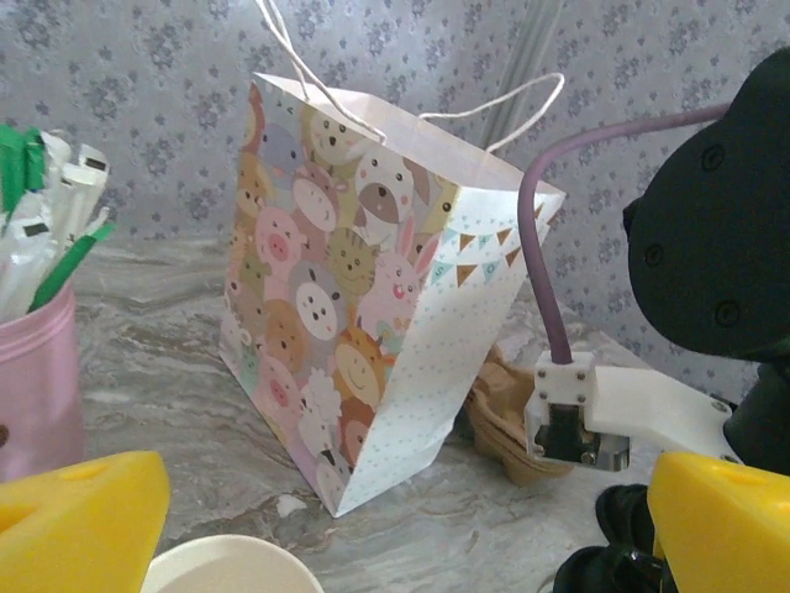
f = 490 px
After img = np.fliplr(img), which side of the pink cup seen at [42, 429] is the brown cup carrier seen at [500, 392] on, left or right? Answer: left
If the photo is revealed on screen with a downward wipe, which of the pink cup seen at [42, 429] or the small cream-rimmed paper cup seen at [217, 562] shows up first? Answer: the pink cup
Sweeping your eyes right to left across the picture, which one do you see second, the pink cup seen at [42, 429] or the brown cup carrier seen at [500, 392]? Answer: the pink cup
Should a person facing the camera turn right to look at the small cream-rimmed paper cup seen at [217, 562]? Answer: yes
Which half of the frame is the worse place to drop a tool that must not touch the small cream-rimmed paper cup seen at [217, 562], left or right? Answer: left
